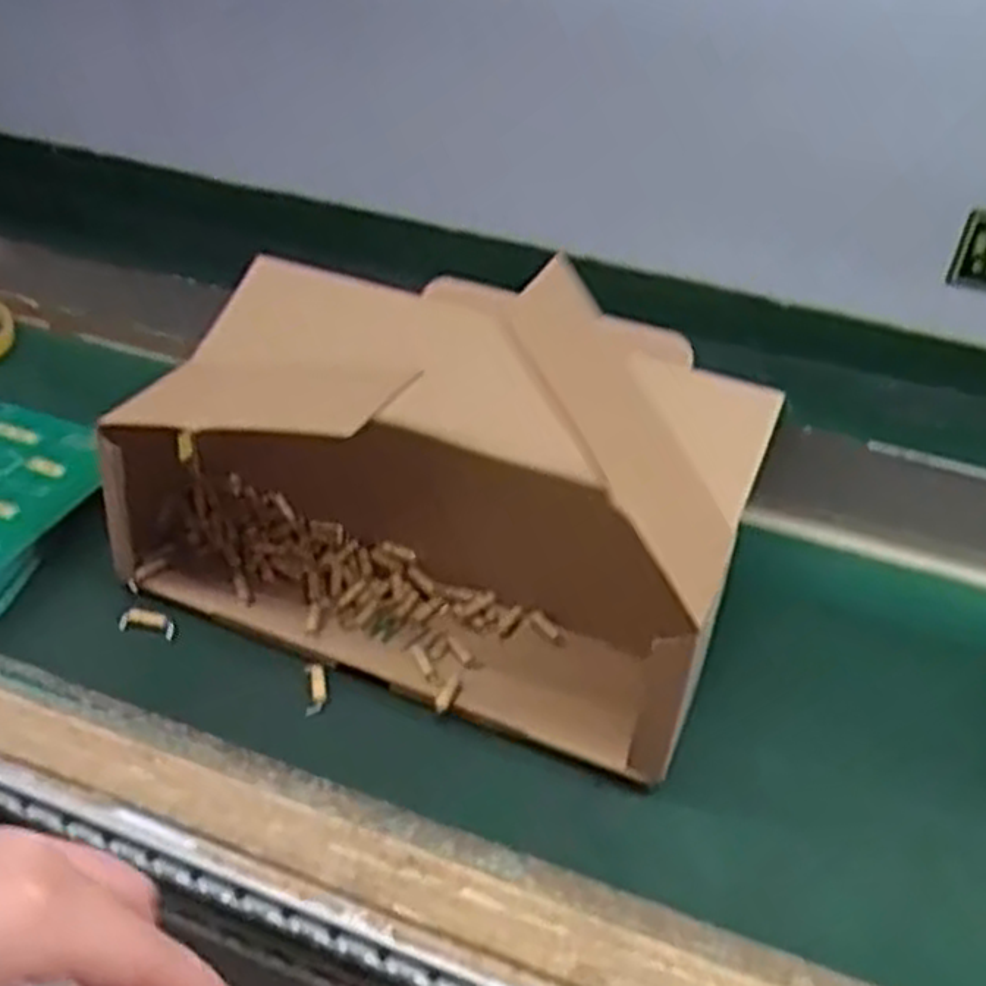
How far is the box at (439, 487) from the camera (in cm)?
49.5
